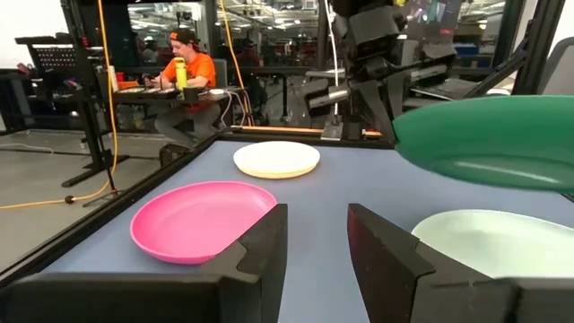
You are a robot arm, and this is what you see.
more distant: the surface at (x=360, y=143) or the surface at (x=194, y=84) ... surface at (x=194, y=84)
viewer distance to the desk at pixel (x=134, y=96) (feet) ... 6.5
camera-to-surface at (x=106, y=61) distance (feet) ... 6.4
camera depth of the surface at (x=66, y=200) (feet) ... 7.1
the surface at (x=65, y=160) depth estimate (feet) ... 9.8
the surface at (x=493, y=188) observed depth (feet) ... 1.7
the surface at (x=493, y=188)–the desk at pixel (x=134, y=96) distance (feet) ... 6.9
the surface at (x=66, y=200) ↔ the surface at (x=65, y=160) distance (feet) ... 3.6
